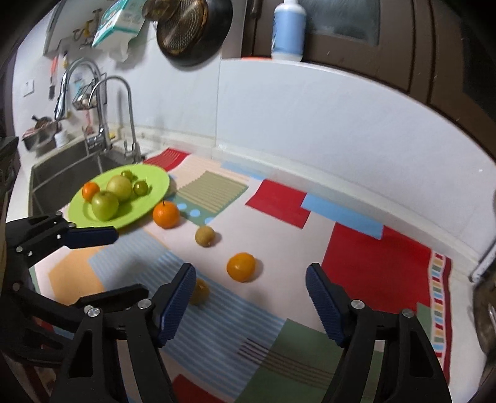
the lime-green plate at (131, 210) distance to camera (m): 0.28
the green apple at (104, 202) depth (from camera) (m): 0.23
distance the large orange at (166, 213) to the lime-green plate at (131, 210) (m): 0.09
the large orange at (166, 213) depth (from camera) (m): 0.25
